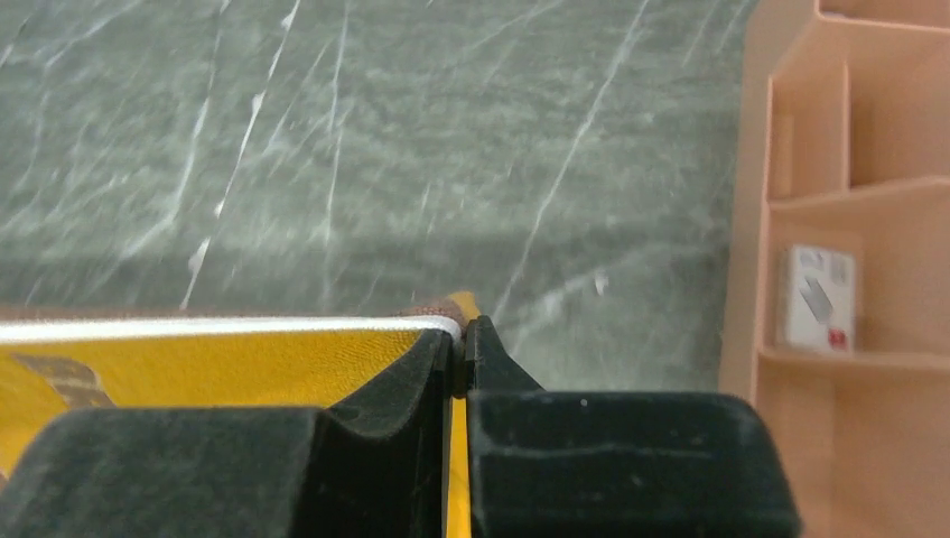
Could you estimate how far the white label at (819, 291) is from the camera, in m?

Maybe 0.244 m.

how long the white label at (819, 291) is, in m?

It's 0.053 m long.

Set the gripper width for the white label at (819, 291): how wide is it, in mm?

That'd be about 33 mm.

